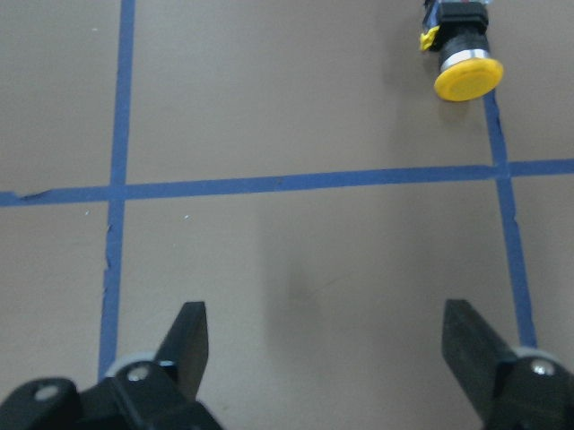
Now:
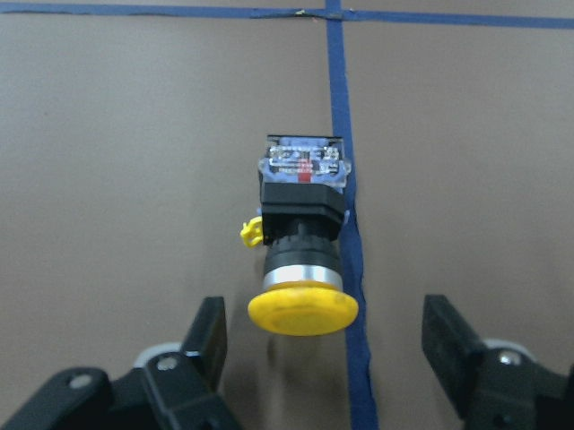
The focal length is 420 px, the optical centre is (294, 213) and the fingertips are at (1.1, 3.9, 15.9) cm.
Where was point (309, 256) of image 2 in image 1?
[472, 44]
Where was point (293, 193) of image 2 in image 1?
[460, 9]
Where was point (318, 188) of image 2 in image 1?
[475, 5]
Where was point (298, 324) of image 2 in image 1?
[466, 88]
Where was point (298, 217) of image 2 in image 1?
[462, 24]
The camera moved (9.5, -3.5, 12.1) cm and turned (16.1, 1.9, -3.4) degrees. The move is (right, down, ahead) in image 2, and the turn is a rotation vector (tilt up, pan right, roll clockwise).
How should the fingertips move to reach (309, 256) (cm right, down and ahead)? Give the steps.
Match in image 1: (472, 44)
Lens distortion: small
With the camera's turn undone = (472, 44) rotated by (-16.1, -1.9, 3.4) degrees = (451, 181)
Shift in x = 451 − 309 = 142 px
Pixels from centre = 451 − 294 = 157 px
Depth = (focal length × move right − pixels from centre × move ahead) / shift = (420 × 9.5 − 157 × 12.1) / 142 = (3990 − 1899.7) / 142 = 2090.3 / 142 = 14.7 cm
Right of the camera = (x − centre x) × depth / focal length = (309 − 294) × 14.7 / 420 = 0.5 cm
Down from the camera = (y − centre y) × depth / focal length = (256 − 213) × 14.7 / 420 = 1.5 cm
From the fingertips = (right, down, depth) − fingertips = (0.5, 1.5, 14.7) − (1.1, 3.9, 15.9) = (-0.6, -2.4, -1.2) cm
Between the fingers? no
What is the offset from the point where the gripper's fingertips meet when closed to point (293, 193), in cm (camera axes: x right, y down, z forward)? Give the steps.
Match in image 1: (460, 9)
Lens distortion: small
With the camera's turn undone = (460, 9) rotated by (-16.1, -1.9, 3.4) degrees = (438, 150)
Shift in x = 438 − 293 = 145 px
Pixels from centre = 438 − 294 = 144 px
Depth = (focal length × move right − pixels from centre × move ahead) / shift = (420 × 9.5 − 144 × 12.1) / 145 = (3990 − 1742.4) / 145 = 2247.6 / 145 = 15.5 cm
Right of the camera = (x − centre x) × depth / focal length = (293 − 294) × 15.5 / 420 = 0.0 cm
Down from the camera = (y − centre y) × depth / focal length = (193 − 213) × 15.5 / 420 = -0.7 cm
From the fingertips = (right, down, depth) − fingertips = (0.0, -0.7, 15.5) − (1.1, 3.9, 15.9) = (-1.1, -4.6, -0.4) cm
Between the fingers? no
